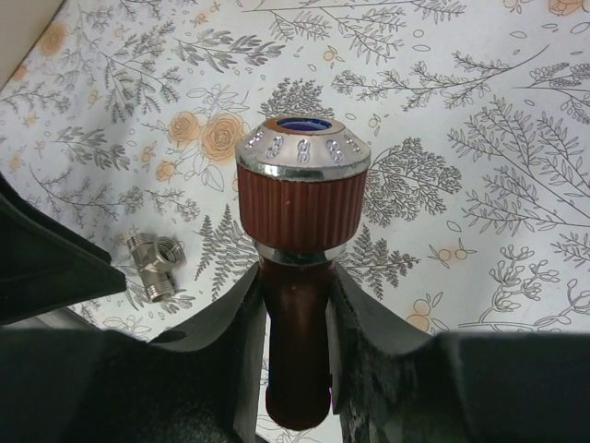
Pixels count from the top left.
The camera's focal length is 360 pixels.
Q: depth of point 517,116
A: 0.209 m
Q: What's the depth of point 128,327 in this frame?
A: 0.284 m
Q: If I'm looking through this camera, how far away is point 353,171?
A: 0.090 m
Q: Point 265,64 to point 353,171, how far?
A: 0.222 m
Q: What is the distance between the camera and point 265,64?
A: 0.278 m
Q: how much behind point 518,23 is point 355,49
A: 0.036 m
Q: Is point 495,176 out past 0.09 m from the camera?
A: yes
